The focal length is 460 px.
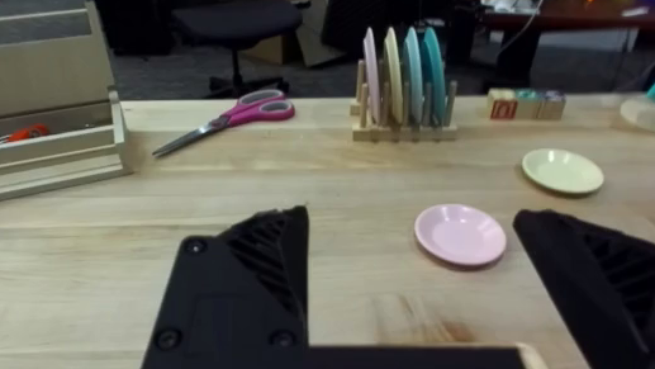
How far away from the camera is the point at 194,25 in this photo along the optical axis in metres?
1.87

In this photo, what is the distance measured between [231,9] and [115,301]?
1910mm

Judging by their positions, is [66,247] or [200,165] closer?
[66,247]

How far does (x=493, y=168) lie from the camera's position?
529 millimetres

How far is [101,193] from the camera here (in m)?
0.48

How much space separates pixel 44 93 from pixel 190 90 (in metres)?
2.08

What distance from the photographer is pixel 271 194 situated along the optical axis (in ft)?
1.58

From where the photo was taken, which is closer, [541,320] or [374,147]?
[541,320]

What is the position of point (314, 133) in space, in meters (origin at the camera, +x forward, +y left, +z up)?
(0.583, 0.016, 0.064)

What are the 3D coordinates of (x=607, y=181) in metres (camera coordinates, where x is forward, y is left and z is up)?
(0.510, -0.301, 0.003)

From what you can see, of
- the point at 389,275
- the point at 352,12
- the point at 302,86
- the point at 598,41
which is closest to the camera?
the point at 389,275

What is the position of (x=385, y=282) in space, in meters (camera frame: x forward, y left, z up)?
(0.388, -0.049, -0.082)

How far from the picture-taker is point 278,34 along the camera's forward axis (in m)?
1.95

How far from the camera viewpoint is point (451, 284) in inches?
15.29

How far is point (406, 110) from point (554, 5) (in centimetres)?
113.1

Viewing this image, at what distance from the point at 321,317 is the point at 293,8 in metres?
1.93

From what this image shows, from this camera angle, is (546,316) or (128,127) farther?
(128,127)

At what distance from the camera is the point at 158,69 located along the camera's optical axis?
278.1 cm

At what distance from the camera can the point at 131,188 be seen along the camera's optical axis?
0.49 metres

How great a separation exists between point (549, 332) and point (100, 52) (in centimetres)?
55.9

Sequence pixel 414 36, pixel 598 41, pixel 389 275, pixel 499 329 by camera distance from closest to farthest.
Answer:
pixel 499 329
pixel 389 275
pixel 414 36
pixel 598 41

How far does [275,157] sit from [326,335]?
0.25m

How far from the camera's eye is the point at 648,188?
503mm
